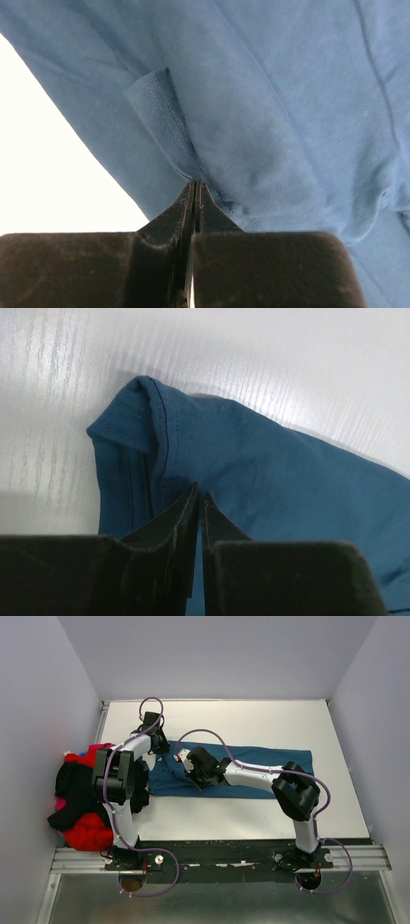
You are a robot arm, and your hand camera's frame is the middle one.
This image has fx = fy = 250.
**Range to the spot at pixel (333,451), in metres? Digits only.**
0.174

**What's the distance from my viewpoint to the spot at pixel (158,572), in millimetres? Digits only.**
62

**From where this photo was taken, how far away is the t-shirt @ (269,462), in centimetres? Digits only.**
16.0

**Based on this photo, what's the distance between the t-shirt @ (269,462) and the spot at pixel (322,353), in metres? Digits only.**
0.077

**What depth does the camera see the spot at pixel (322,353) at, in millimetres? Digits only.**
158

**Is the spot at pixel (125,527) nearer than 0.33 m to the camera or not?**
Yes

